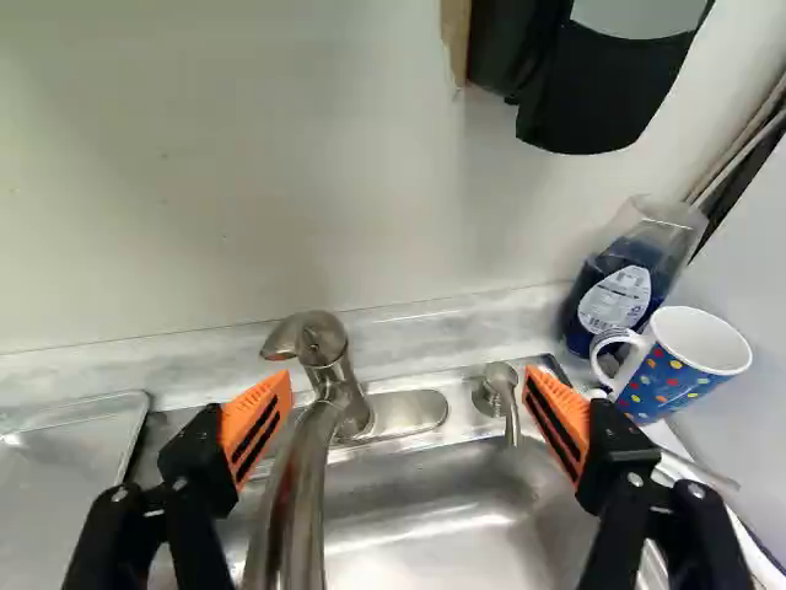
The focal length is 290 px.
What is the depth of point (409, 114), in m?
0.241
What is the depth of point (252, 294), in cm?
34.5
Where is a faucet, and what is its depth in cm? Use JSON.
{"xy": [285, 559], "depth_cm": 13.2}
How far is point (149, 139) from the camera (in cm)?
22.1
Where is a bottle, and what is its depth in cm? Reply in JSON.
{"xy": [651, 239], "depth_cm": 28.3}
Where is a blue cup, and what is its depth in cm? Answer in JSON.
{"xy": [685, 350], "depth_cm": 28.6}
